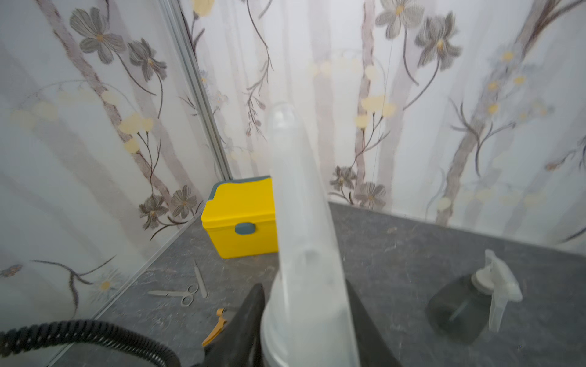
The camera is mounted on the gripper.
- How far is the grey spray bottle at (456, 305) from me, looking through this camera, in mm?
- 372 millimeters
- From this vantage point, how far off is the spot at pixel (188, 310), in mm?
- 498 millimeters
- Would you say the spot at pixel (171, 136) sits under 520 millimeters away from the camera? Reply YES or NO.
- NO
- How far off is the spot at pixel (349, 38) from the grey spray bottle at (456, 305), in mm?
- 560 millimeters
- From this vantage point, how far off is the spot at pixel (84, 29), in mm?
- 450 millimeters
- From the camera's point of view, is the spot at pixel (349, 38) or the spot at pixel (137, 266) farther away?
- the spot at pixel (137, 266)
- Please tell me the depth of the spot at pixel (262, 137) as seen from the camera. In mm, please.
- 731 millimeters
